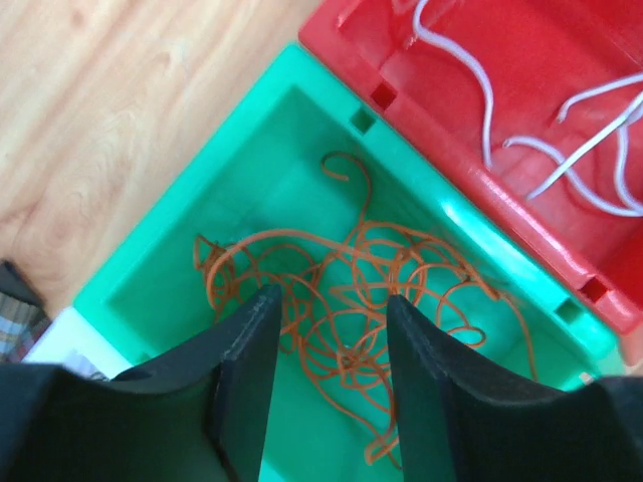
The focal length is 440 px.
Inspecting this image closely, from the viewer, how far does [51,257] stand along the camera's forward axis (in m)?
0.243

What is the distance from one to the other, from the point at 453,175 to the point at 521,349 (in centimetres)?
10.7

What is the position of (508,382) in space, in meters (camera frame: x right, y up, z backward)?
(0.032, -0.024, -0.073)

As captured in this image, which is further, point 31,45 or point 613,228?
point 31,45

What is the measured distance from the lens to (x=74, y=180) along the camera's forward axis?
238 millimetres

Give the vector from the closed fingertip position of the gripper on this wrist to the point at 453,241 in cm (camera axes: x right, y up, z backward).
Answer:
(4.3, 2.0, -0.4)

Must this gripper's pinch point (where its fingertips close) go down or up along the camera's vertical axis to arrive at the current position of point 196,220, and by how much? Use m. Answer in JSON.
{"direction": "up", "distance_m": 0.028}

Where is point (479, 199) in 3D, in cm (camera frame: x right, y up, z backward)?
(5.0, 1.3, -13.5)

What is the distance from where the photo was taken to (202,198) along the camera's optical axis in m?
0.152

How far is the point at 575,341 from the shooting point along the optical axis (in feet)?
0.444

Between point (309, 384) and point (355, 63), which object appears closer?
point (355, 63)

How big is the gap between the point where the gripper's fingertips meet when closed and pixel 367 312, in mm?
67

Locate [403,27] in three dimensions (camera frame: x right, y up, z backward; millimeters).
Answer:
(35, 92, -186)

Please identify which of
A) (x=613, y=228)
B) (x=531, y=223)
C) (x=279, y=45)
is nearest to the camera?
(x=531, y=223)

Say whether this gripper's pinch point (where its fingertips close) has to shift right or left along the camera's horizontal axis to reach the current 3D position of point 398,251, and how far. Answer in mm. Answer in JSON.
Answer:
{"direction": "right", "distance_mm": 33}

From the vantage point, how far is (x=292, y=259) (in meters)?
0.218

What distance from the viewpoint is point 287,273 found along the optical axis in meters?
0.217

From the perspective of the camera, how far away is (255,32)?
21.9cm

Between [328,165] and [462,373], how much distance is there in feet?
0.487

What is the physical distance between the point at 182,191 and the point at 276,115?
4.1cm

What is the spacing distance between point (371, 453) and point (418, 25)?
19.1 centimetres

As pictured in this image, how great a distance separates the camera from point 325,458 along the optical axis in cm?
17.2

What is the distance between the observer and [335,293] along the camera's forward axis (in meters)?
0.215

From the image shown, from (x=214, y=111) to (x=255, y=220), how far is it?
6.0 centimetres

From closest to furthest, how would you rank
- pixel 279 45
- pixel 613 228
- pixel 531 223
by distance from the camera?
pixel 531 223, pixel 613 228, pixel 279 45

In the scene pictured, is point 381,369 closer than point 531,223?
No

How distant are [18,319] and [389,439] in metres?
0.206
